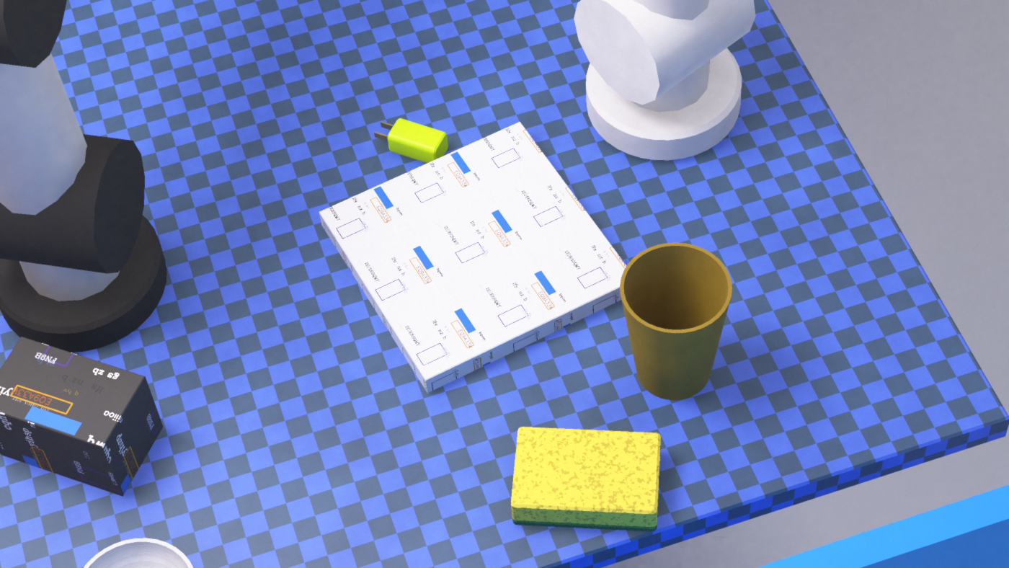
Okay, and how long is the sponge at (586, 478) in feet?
0.4

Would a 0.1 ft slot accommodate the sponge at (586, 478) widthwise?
No

